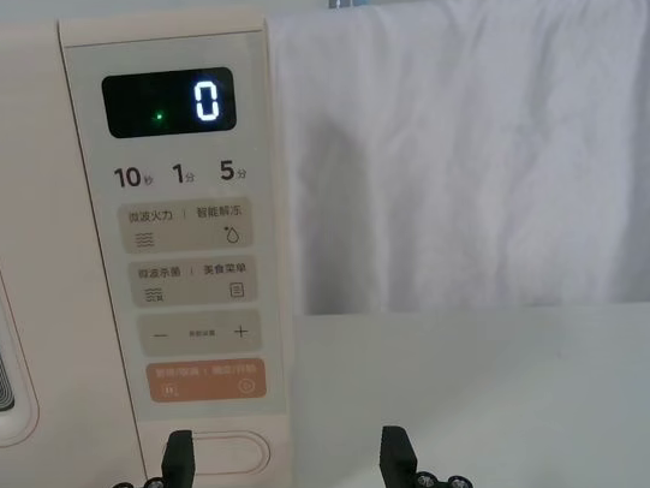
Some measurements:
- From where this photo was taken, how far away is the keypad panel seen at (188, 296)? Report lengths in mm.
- Roughly 219 millimeters.
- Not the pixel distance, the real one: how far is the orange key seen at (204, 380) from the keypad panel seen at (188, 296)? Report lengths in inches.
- Roughly 1.8 inches.
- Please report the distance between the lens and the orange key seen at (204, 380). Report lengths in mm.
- Roughly 236 millimeters.
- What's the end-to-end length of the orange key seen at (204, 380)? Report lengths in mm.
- Roughly 58 millimeters.
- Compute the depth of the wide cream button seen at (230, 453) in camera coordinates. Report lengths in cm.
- Roughly 25.3 centimeters.
